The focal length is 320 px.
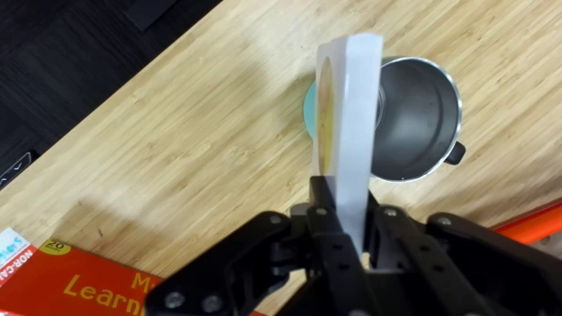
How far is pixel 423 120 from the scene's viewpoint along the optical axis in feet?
0.906

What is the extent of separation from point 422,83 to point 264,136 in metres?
0.145

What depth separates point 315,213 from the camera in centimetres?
12.6

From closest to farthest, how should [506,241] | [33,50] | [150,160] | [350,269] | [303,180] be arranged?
[350,269]
[506,241]
[150,160]
[303,180]
[33,50]

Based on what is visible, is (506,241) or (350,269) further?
(506,241)

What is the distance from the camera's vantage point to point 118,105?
282mm

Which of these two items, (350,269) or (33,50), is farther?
(33,50)

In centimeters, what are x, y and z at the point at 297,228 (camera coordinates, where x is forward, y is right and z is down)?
(12.5, 0.6, 2.7)

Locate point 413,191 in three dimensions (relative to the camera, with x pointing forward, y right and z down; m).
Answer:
(0.362, 0.149, 0.036)

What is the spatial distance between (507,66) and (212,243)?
0.363 meters

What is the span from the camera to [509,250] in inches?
4.04

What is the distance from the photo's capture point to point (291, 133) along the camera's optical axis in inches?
12.48

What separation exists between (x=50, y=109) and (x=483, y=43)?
1.132 meters

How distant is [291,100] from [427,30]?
0.151 metres

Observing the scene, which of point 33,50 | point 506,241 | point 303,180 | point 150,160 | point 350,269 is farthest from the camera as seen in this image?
point 33,50

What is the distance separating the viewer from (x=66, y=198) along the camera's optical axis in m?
0.293

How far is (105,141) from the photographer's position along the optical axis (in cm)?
28.7

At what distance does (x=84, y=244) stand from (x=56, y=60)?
2.949 feet

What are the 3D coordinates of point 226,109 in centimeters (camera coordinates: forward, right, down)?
(30.0, -5.1, -4.7)

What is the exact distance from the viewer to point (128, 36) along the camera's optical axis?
98.4 centimetres

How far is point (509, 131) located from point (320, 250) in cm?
37.0

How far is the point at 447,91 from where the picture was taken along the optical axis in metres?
0.241

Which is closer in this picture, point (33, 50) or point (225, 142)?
point (225, 142)
